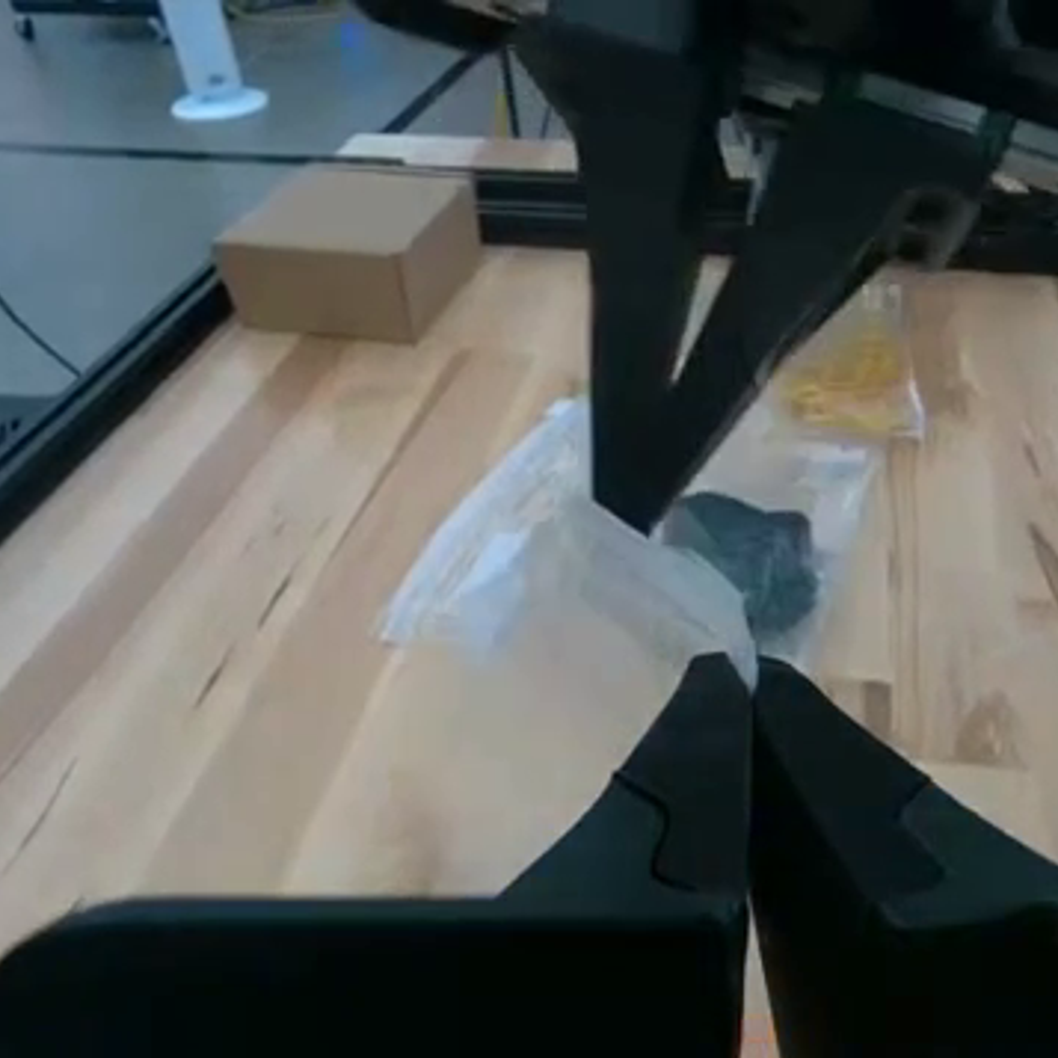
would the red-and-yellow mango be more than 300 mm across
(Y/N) The camera can't see the red-and-yellow mango from here.
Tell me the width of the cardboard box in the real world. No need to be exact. 138 mm.
